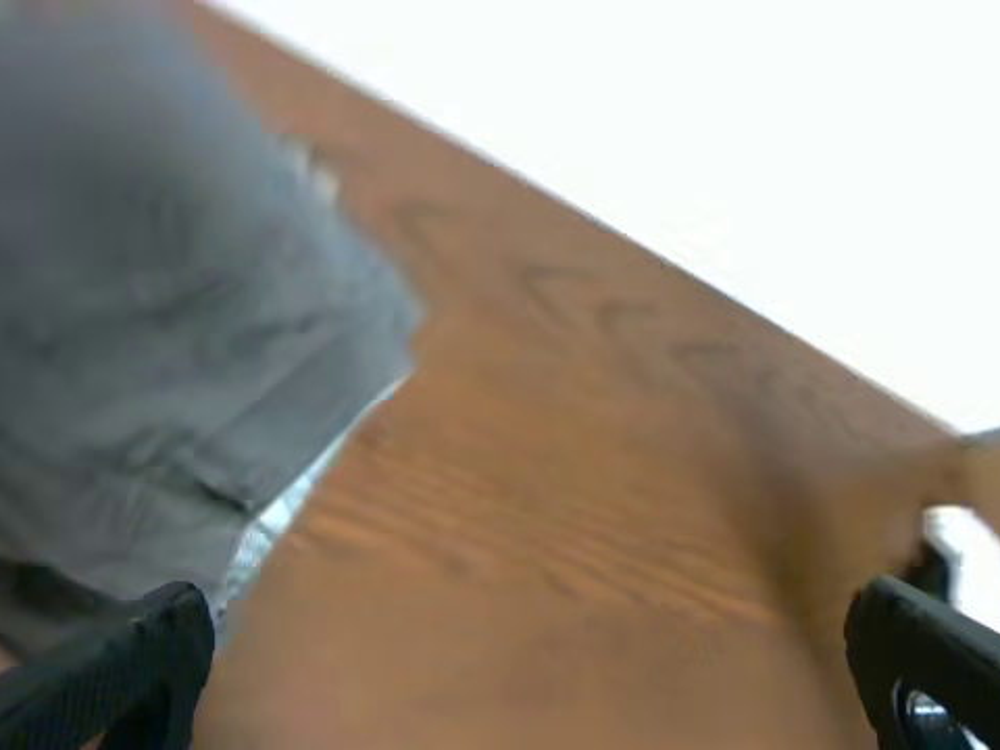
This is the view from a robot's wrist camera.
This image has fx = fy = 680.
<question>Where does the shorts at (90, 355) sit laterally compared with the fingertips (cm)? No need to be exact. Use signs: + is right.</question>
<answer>-17</answer>
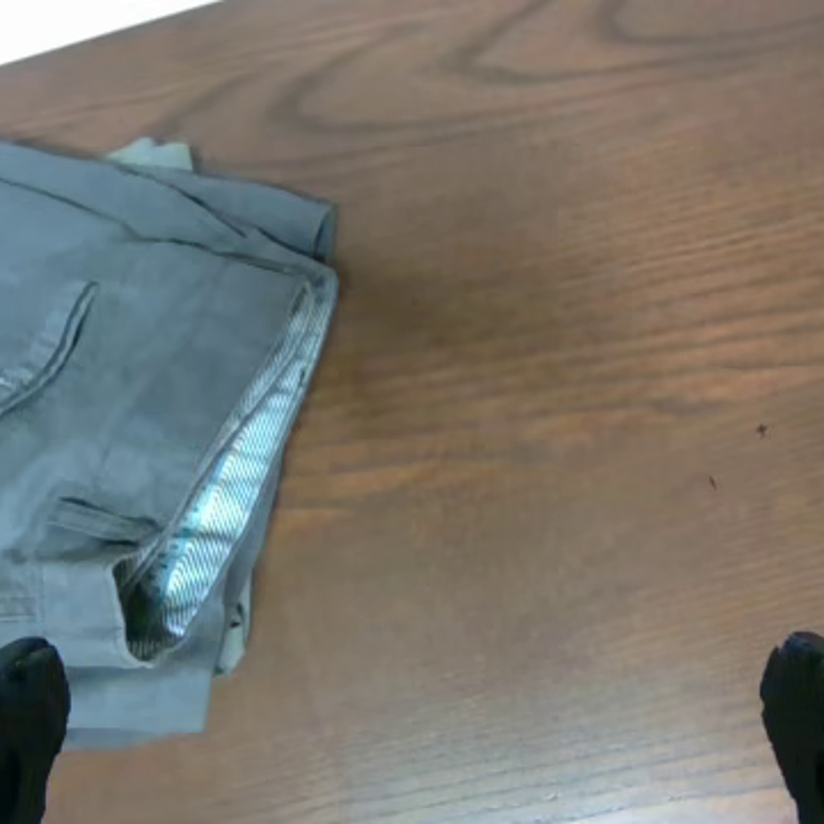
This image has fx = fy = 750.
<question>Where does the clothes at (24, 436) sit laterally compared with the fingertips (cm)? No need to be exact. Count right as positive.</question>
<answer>-17</answer>
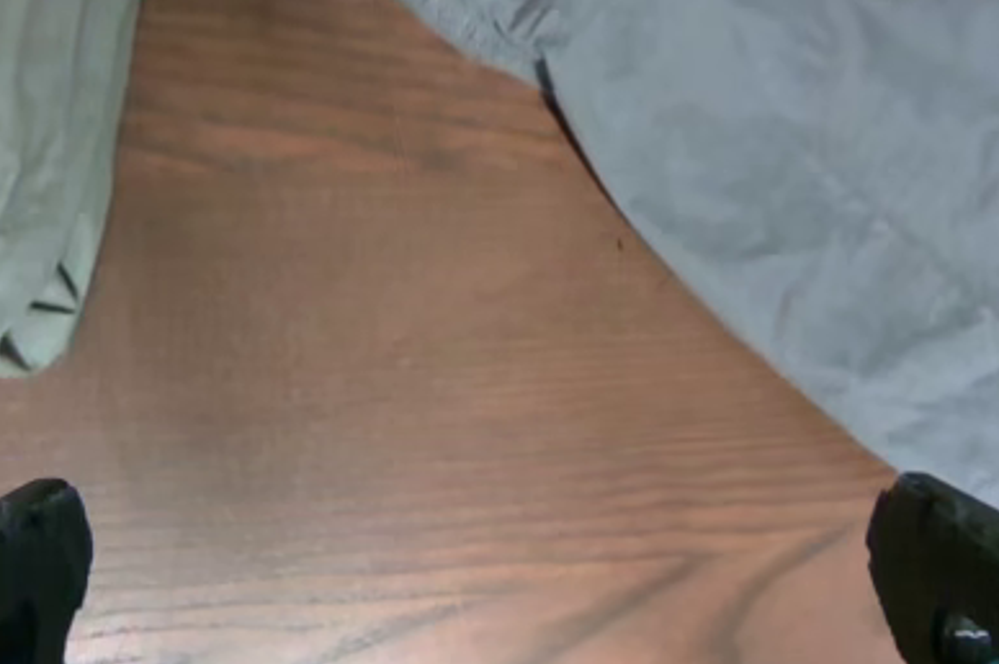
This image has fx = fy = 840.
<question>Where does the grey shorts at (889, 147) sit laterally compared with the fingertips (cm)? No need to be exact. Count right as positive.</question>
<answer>22</answer>
